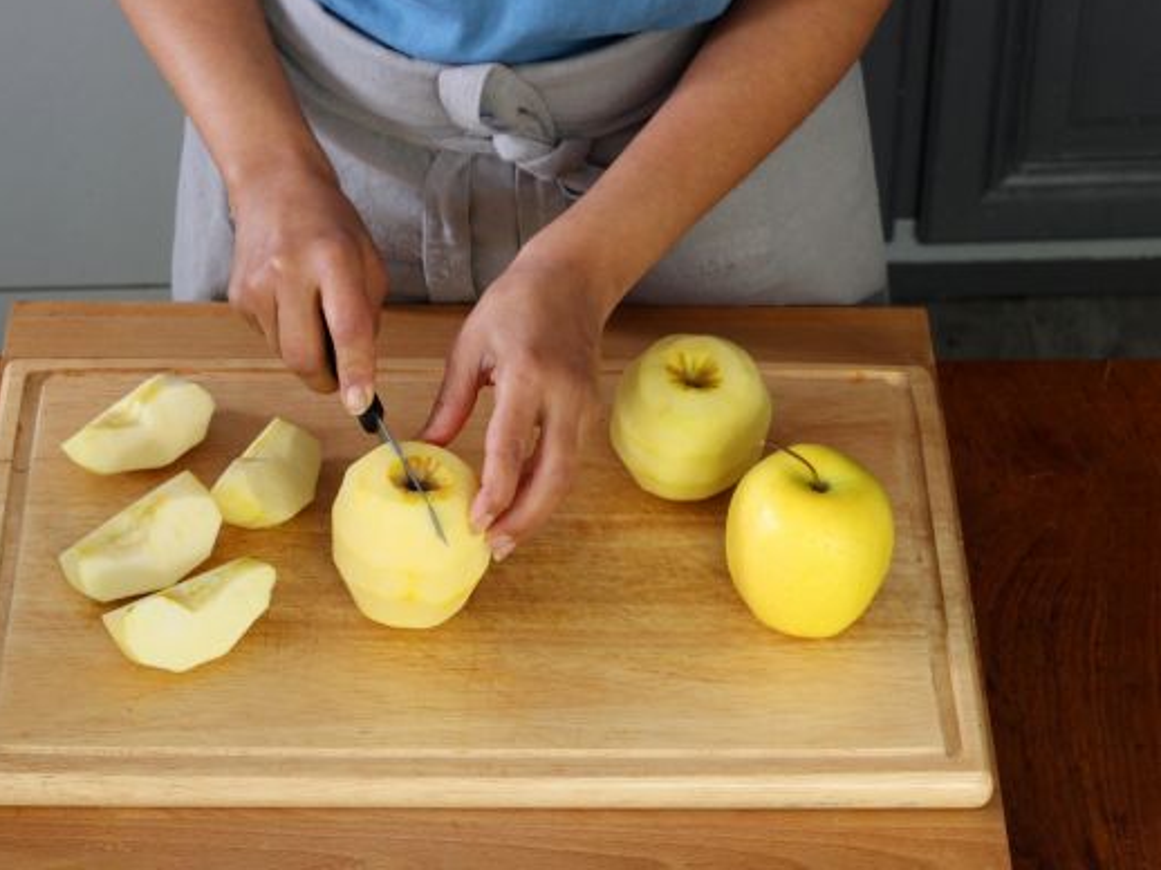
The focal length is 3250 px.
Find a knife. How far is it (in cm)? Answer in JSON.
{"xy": [388, 440], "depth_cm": 144.3}
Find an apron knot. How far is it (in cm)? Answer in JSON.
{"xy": [514, 124], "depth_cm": 156.9}
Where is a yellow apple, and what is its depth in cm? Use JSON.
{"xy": [810, 541], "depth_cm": 140.9}
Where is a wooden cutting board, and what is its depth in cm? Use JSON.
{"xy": [494, 678], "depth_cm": 142.2}
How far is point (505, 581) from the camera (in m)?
1.47
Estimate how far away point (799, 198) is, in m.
1.67
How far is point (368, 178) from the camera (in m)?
1.65
